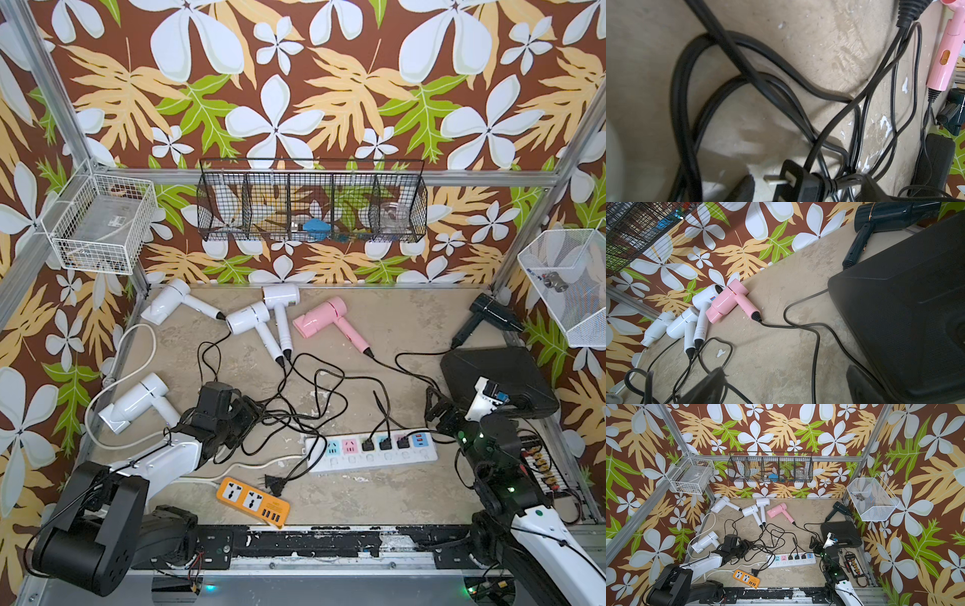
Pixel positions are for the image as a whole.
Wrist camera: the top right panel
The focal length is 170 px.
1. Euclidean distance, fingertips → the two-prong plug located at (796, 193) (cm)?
1.2 cm
